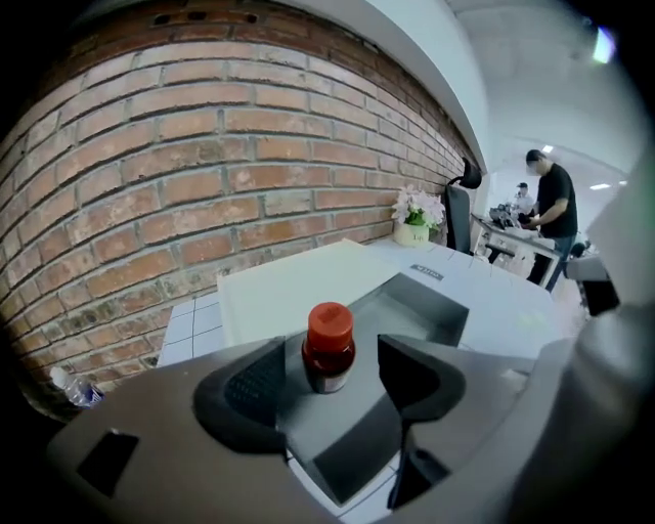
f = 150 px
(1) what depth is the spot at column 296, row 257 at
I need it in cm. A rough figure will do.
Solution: ~25 centimetres.
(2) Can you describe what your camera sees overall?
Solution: A small bottle with a reddish cap sits between the black-tipped jaws of my gripper, above a grey tray on a white table. A brick wall curves along the left, and a pot of pale flowers stands further back on the table. In the background on the right, a person in a dark shirt is standing at another table.
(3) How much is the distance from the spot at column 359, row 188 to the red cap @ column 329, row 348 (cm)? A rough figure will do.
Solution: ~44 centimetres.
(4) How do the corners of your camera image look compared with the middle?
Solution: Dark, almost black
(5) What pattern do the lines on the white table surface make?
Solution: A grid of squares
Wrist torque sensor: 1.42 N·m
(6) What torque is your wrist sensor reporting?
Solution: 1.42 N·m
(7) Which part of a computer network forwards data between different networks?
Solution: A router
